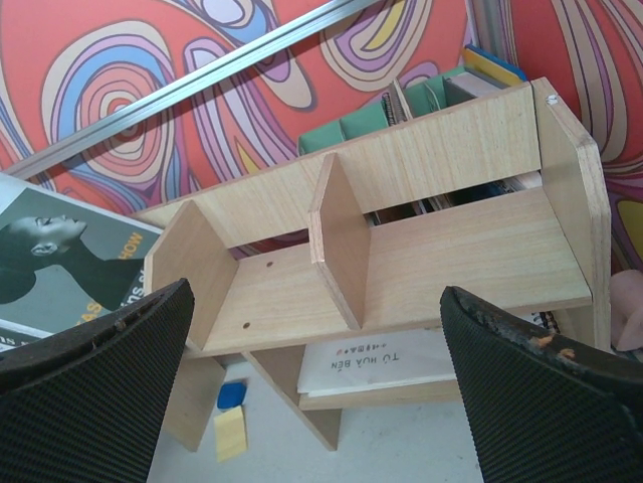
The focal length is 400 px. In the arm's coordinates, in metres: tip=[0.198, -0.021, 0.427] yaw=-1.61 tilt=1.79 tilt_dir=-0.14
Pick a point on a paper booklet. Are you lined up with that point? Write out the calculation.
Paper booklet: at (72, 256)
Going straight down, the gripper lands: below the image
Gap right in the image: about -0.310 m
Gap up in the image: about 0.226 m
Image right, in the arm's axes = (cos(yaw), sin(yaw)) = (cos(-1.61), sin(-1.61)) = (-0.039, -0.999)
Image up, in the arm's axes = (-sin(yaw), cos(yaw)) = (0.999, -0.039)
Move = gap right * image right + gap up * image up = -0.310 * (-0.039, -0.999) + 0.226 * (0.999, -0.039) = (0.238, 0.301) m
New position = tip + move = (0.198, -0.021) + (0.238, 0.301) = (0.436, 0.280) m
Length of the move = sqrt(0.238^2 + 0.301^2) = 0.384 m
Lined up (within 0.02 m)? 0.384 >= 0.02, so no
